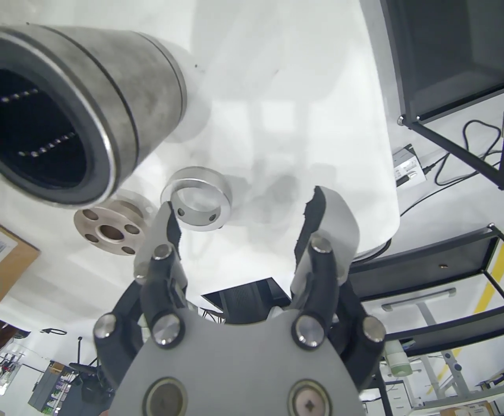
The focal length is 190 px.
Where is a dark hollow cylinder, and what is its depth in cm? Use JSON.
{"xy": [130, 90], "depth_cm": 5.5}
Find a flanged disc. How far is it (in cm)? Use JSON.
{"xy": [107, 233], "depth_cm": 14.9}
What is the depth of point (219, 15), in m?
0.077
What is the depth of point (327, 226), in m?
0.084
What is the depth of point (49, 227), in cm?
18.3
